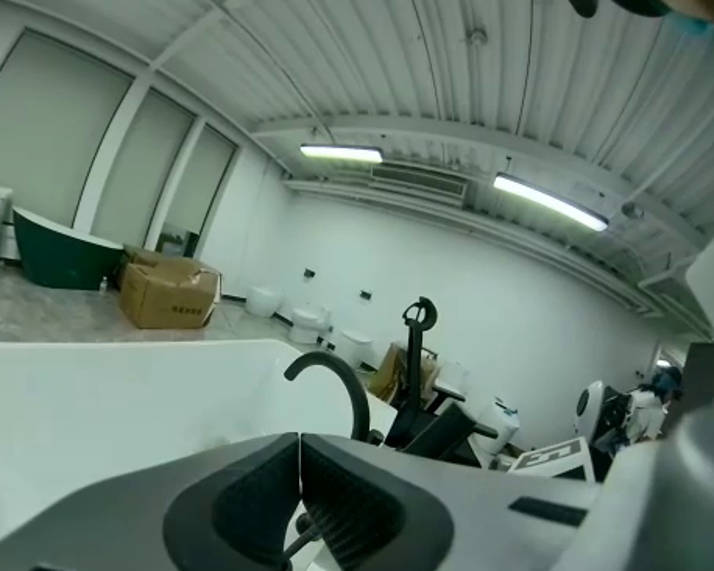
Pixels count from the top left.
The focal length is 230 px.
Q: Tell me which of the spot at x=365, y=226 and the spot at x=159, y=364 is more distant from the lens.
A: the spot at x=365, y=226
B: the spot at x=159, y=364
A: A
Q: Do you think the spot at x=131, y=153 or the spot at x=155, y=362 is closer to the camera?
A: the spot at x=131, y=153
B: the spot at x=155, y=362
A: B
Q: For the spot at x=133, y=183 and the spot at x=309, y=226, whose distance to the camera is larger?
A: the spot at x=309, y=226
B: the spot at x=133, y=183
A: A
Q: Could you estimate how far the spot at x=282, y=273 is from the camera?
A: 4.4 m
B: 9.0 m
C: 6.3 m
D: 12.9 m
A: A
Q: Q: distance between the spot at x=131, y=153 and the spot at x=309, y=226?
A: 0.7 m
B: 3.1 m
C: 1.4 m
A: B
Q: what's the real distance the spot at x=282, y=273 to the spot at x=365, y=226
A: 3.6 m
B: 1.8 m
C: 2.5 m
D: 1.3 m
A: B
